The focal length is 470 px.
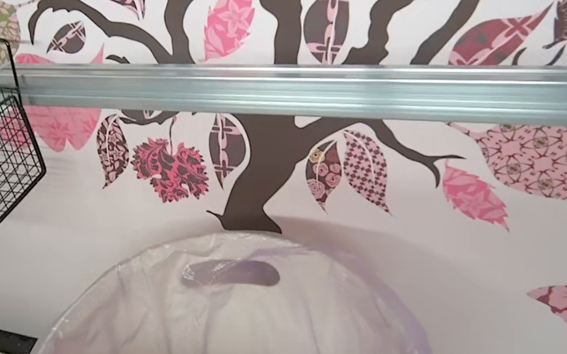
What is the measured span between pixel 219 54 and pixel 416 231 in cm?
24.4

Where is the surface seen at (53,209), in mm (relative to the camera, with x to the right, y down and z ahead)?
(-287, 37, 552)

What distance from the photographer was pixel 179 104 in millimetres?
384

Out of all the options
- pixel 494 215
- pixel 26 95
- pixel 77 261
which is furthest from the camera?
pixel 77 261

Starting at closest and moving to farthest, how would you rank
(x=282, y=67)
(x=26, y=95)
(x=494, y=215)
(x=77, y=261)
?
(x=282, y=67)
(x=26, y=95)
(x=494, y=215)
(x=77, y=261)

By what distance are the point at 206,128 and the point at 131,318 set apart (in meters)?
0.176

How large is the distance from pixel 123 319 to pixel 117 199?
0.167 metres

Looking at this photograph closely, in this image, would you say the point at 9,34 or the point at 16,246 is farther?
the point at 16,246

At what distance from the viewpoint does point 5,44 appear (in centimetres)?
42.7

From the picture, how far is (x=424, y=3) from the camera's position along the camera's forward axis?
353 mm

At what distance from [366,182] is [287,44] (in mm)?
145

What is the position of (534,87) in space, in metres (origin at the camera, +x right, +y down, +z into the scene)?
(0.159, -0.056, 0.334)

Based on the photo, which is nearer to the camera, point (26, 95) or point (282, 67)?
point (282, 67)

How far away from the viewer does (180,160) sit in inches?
18.85

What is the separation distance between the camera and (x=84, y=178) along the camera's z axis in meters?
0.514

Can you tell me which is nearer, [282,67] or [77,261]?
[282,67]

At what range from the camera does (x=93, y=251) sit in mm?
577

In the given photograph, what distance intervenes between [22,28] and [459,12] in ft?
1.242

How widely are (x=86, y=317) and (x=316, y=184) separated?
9.27 inches

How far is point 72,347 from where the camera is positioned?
0.345 m

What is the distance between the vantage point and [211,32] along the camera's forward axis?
392 mm

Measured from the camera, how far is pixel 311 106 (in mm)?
366

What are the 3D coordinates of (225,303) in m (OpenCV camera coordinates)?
(-0.058, 0.110, 0.445)
